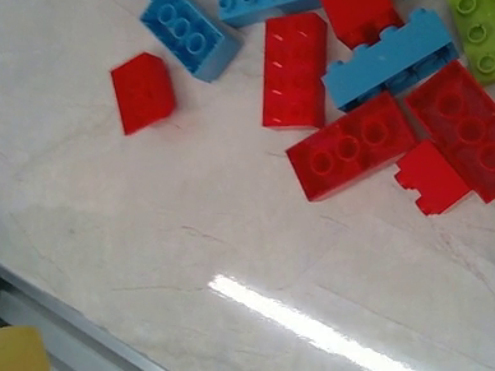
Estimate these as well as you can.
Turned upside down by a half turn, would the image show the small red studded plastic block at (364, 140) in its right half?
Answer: No
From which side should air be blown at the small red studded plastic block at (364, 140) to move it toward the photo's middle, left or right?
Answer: Right
